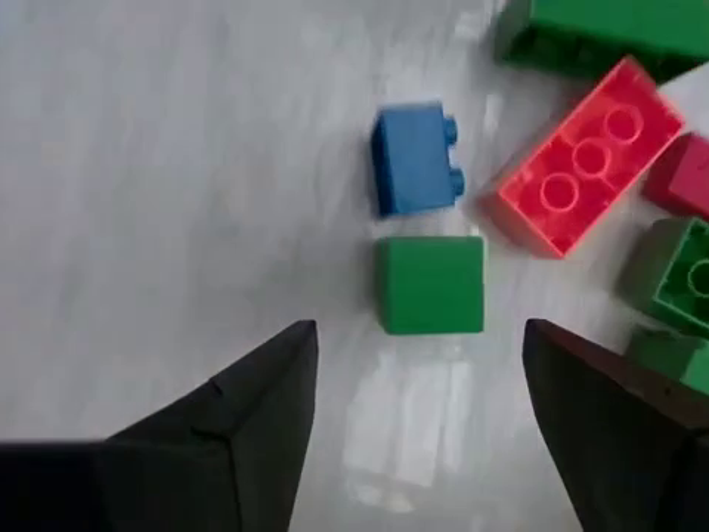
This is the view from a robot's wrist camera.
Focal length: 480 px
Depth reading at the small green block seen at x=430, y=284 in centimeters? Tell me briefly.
The small green block seen at x=430, y=284 sits about 14.4 centimetres away.
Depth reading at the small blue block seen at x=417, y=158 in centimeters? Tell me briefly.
The small blue block seen at x=417, y=158 sits about 14.2 centimetres away.
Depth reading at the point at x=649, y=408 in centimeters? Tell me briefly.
The point at x=649, y=408 sits about 6.3 centimetres away.
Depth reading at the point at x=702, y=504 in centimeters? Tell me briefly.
The point at x=702, y=504 sits about 5.4 centimetres away.
